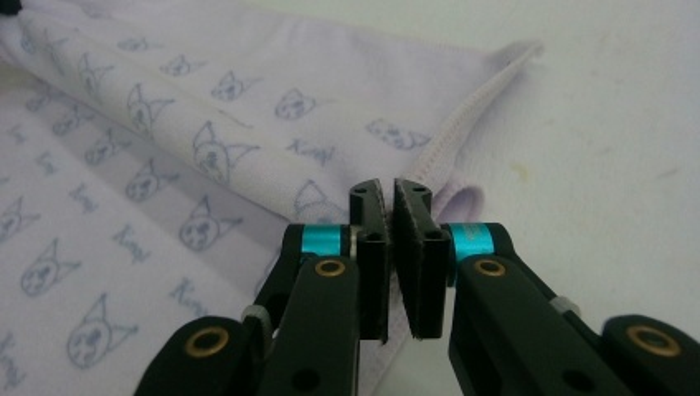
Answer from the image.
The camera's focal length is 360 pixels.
- Report the depth value at the spot at (205, 83). A rough figure will do. Don't use digits.
- Twenty-two centimetres
- What's the distance from my viewpoint to the spot at (192, 258)? A rough figure will do. Don't use digits.
- Sixteen centimetres
- How far away does the spot at (605, 25) sit from the point where this was shot? A rough figure will do. Don't use digits.
- Twenty centimetres
